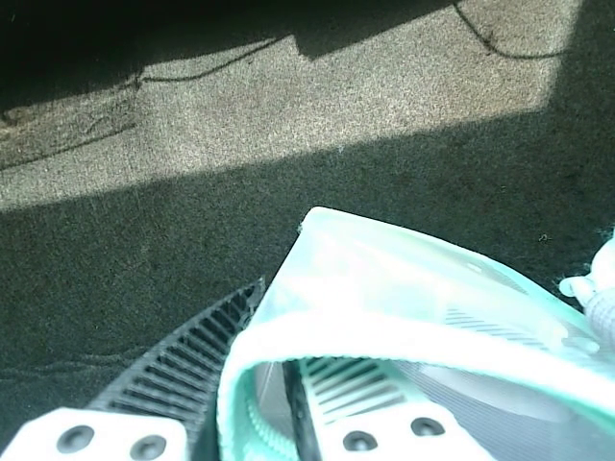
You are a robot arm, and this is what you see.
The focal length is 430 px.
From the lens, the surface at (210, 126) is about 0.254 metres away.
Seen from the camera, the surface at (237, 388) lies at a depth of 0.093 metres.
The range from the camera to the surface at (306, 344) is 0.089 metres.
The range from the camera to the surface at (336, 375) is 0.093 metres.
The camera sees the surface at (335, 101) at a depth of 0.245 metres.
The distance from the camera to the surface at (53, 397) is 0.282 metres.
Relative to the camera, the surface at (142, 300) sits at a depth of 0.268 metres.
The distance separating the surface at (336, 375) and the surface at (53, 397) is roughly 0.265 metres.
